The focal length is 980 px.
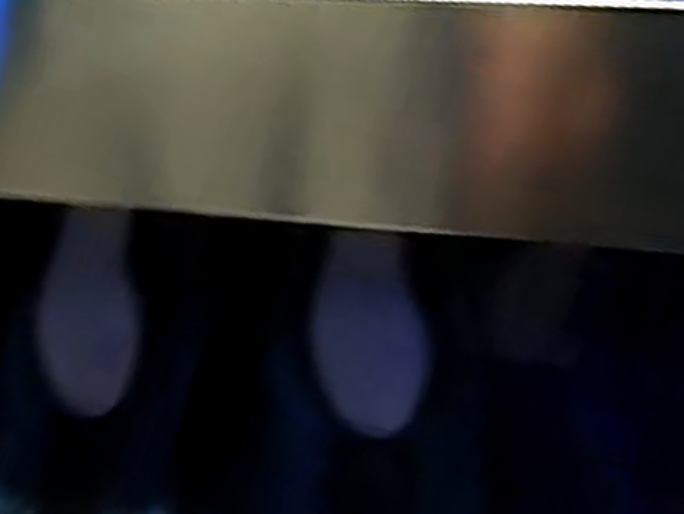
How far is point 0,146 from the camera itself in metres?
0.687

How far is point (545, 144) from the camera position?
55.1 centimetres

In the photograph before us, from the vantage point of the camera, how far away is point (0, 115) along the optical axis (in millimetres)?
677

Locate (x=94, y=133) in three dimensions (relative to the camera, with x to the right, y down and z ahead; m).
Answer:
(-0.181, -0.089, 0.713)

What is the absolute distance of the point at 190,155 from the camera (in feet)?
2.456

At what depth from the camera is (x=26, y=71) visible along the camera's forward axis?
0.674 m

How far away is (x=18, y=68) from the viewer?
2.199 feet

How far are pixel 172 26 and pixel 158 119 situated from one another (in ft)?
0.239

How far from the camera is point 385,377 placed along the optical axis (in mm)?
724

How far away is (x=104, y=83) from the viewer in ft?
2.292

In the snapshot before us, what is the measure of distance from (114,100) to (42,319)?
169 mm

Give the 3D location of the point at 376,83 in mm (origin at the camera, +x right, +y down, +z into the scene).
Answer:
(22, -127, 747)

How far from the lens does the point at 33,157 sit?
27.64 inches

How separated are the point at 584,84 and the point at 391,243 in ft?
0.729

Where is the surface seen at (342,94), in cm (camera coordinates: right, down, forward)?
(-0.2, -12.0, 75.1)

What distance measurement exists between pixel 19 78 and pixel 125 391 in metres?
0.234

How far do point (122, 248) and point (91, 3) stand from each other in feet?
0.586

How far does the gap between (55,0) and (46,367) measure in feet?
0.855
